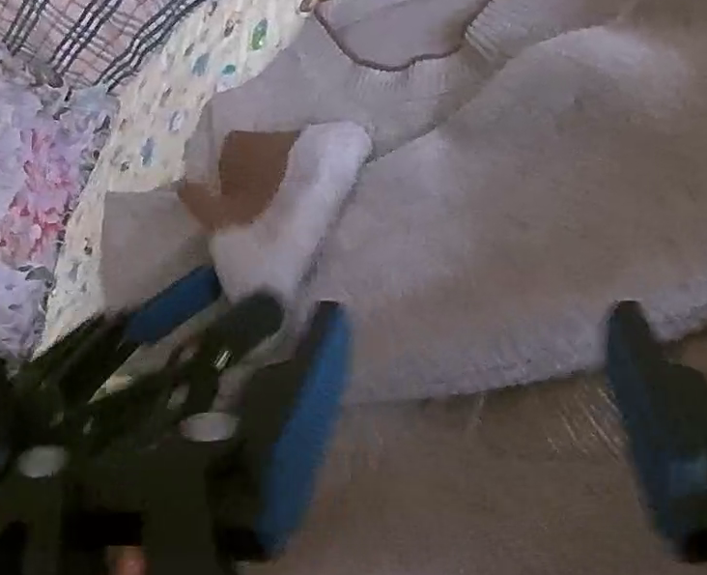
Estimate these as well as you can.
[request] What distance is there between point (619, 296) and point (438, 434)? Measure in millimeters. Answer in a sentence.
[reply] From point (619, 296) to point (438, 434) it is 86 millimeters.
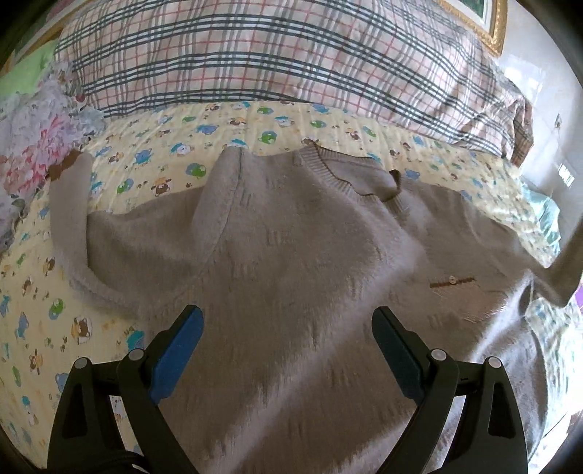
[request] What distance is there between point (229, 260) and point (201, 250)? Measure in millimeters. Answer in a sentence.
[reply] From point (229, 260) to point (201, 250) it is 28 millimeters.
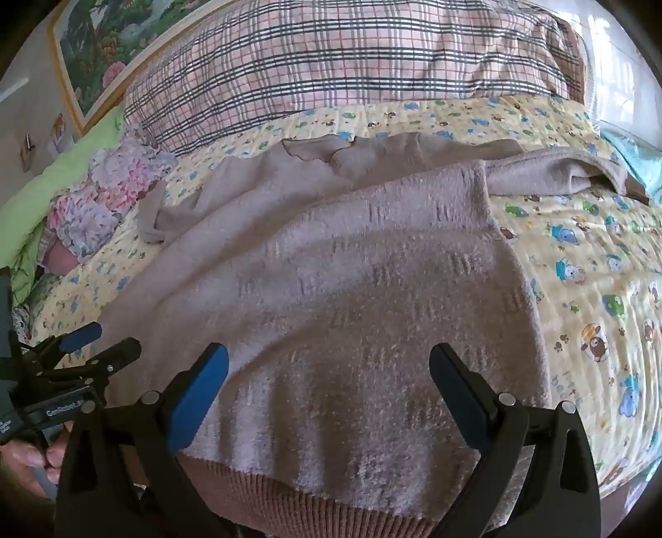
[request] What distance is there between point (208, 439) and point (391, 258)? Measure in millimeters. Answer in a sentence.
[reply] From point (208, 439) to point (391, 258) it is 210 millimeters.
